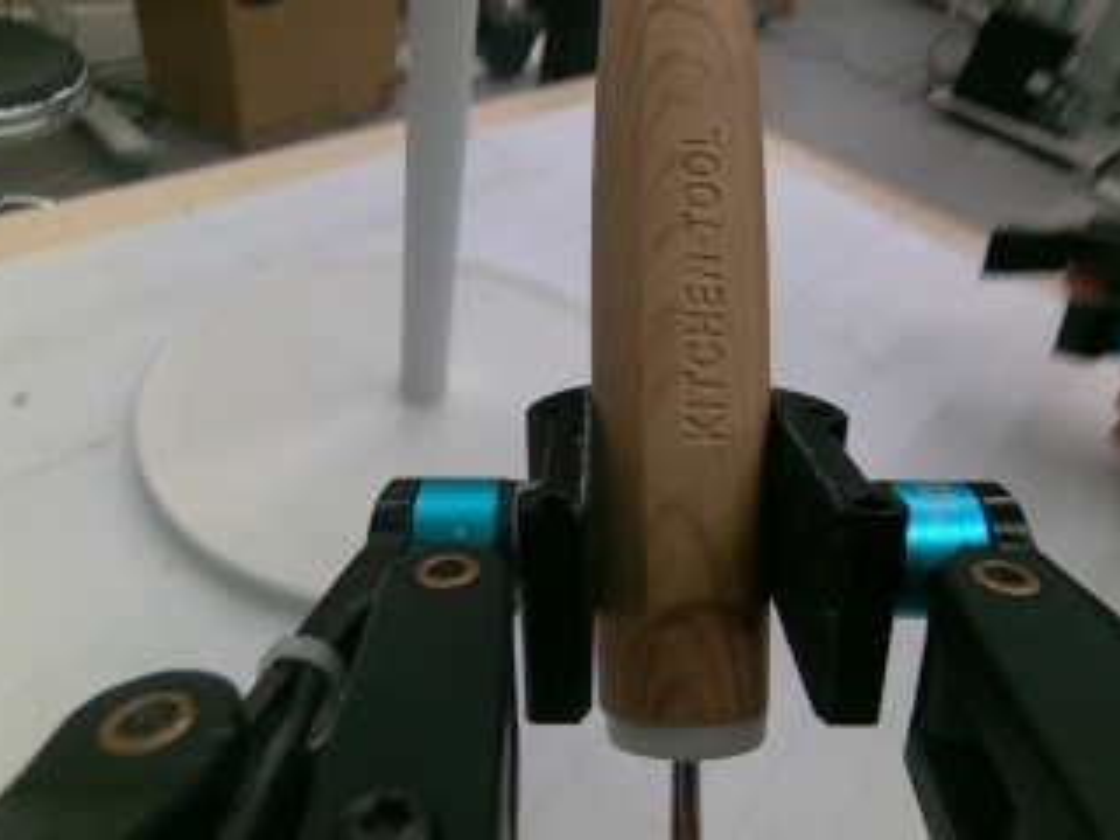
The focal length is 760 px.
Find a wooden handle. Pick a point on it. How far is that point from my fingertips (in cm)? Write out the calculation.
Where the fingertips would meet: pixel (670, 470), depth ≈ 11.4 cm
Wooden handle: pixel (680, 309), depth ≈ 8.1 cm
Forward = object depth − fingertip depth = 8.1 − 11.4 = -3.3 cm
Right of the fingertips ≈ -0.2 cm
Down from the fingertips ≈ -1.9 cm
Distance = √(forward² + right² + down²) = √((-3.3)² + (-0.2)² + (-1.9)²) = 3.8 cm
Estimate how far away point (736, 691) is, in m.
0.087
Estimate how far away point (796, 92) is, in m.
2.960
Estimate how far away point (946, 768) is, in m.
0.068
